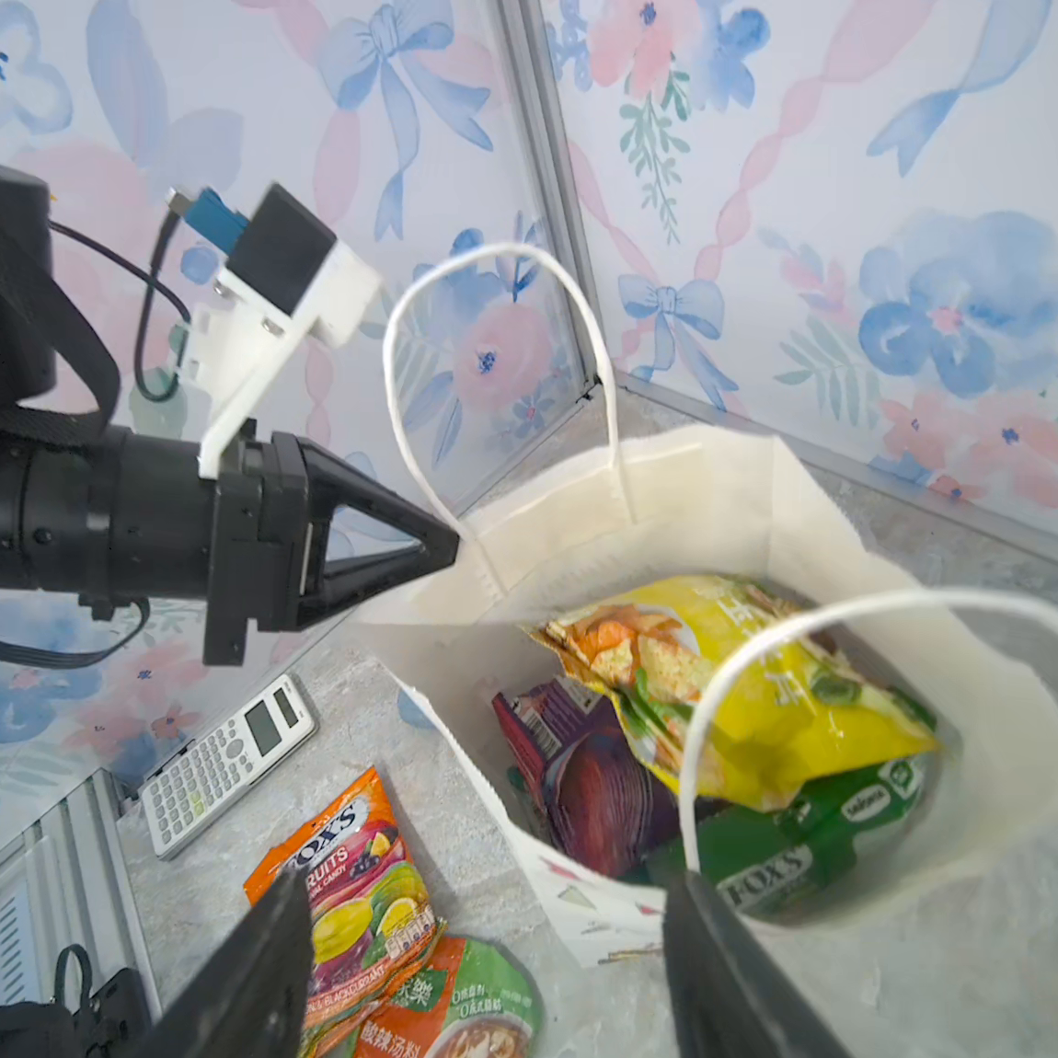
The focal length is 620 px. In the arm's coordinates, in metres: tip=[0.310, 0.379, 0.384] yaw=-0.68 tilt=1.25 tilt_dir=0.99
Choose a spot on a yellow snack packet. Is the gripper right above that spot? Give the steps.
Yellow snack packet: pixel (809, 722)
Going straight down, the gripper lands: below the picture
Offset right in the picture: about 0.083 m
Offset up in the picture: about 0.099 m
Picture right, in the arm's axes = (cos(yaw), sin(yaw)) = (cos(-0.68), sin(-0.68)) = (0.778, -0.629)
Picture up, in the arm's axes = (-sin(yaw), cos(yaw)) = (0.629, 0.778)
Move = offset right * picture right + offset up * picture up = 0.083 * (0.778, -0.629) + 0.099 * (0.629, 0.778) = (0.127, 0.025) m
Target = tip + move = (0.310, 0.379) + (0.127, 0.025) = (0.437, 0.404) m
Distance to move = sqrt(0.127^2 + 0.025^2) = 0.129 m
Lined up (within 0.02 m)? 0.129 >= 0.02, so no
